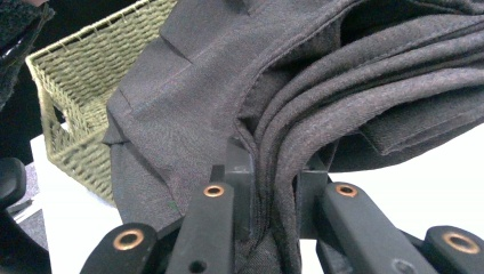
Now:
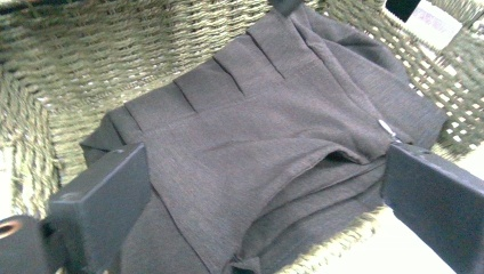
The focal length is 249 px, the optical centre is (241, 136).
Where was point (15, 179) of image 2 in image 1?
[70, 120]
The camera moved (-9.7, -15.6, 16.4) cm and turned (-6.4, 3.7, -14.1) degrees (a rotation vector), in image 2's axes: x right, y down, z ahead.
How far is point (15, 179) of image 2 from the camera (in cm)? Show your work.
In image 1: (70, 120)
Lens distortion: small
Corrected for the turn = (70, 120) rotated by (6.4, -3.7, 14.1) degrees = (54, 44)
Shift in y = 44 - 179 = -135 px
Pixels from centre = 44 - 136 = -92 px
Depth = (focal length * move down - pixels from centre * move ahead) / shift = (249 * (-15.6) - (-92) * 16.4) / (-135) = (-3884.4 - (-1508.8)) / (-135) = -2375.6 / (-135) = 17.6 cm
